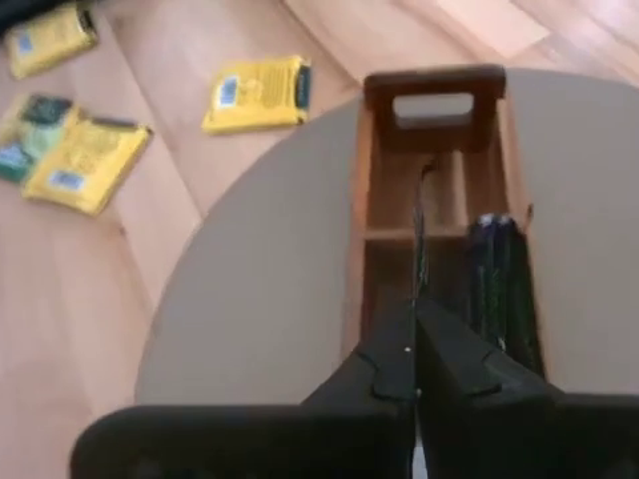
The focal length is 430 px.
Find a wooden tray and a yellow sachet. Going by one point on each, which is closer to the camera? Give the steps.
Wooden tray: at (467, 140), depth ≈ 24.3 cm
Yellow sachet: at (49, 39), depth ≈ 37.5 cm
Depths: 24.3 < 37.5
Closer to the camera: wooden tray
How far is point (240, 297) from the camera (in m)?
0.239
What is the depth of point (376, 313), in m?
0.202
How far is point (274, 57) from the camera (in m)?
0.332
